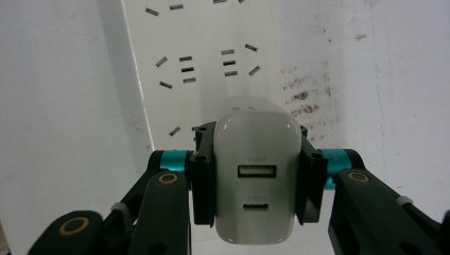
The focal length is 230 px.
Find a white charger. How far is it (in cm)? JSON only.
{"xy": [257, 132], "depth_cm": 7.8}
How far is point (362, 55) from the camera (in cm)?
17.0
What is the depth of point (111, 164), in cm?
17.2
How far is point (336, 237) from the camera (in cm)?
7.0
